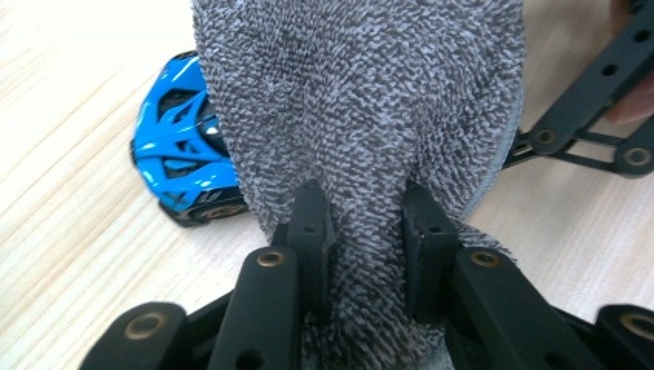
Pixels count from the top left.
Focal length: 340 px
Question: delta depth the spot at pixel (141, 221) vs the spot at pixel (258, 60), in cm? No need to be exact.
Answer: about 5 centimetres

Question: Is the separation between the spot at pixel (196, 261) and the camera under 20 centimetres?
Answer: yep

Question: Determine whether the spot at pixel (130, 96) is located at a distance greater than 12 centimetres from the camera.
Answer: yep

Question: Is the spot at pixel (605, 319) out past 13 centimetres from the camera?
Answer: nope

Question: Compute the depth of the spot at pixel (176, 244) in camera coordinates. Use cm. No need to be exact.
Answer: about 14 centimetres

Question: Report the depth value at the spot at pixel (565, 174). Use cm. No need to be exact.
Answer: about 15 centimetres

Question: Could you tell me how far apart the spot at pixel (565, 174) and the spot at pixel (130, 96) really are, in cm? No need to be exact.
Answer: about 20 centimetres

